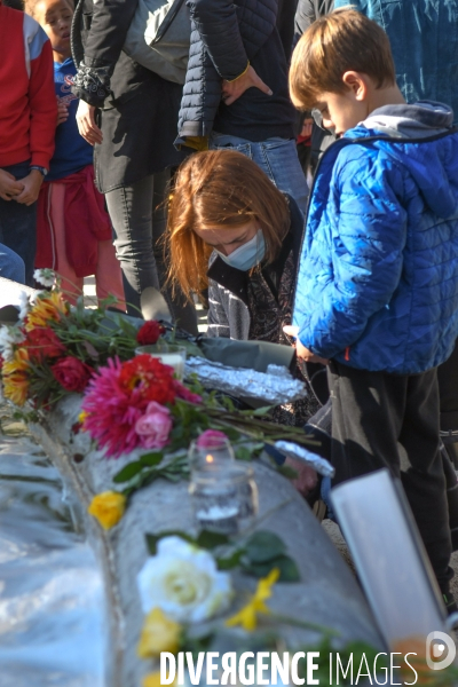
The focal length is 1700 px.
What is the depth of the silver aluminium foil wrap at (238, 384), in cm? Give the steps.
Opposite edges: (185, 376), (305, 390)
True size: about 17.2 cm
Apparent size = sqrt((305 - 185)^2 + (390 - 376)^2) = 121 px
Depth = focal length * true size / apparent size = 1700 * 17.2 / 121 = 241.7 cm
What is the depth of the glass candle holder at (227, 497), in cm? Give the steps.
Opposite edges: (230, 460), (230, 534)
True size: about 8.2 cm
Apparent size = 534 - 460 = 74 px
Depth = focal length * true size / apparent size = 1700 * 8.2 / 74 = 188.4 cm
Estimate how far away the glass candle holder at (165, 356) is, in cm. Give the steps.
Opposite edges: (136, 347), (183, 377)
True size: about 7.5 cm
Apparent size = sqrt((183 - 136)^2 + (377 - 347)^2) = 56 px
Depth = focal length * true size / apparent size = 1700 * 7.5 / 56 = 227.7 cm
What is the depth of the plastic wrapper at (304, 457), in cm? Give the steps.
Opposite edges: (276, 441), (334, 473)
True size: about 8.4 cm
Apparent size = sqrt((334 - 276)^2 + (473 - 441)^2) = 66 px
Depth = focal length * true size / apparent size = 1700 * 8.4 / 66 = 216.4 cm
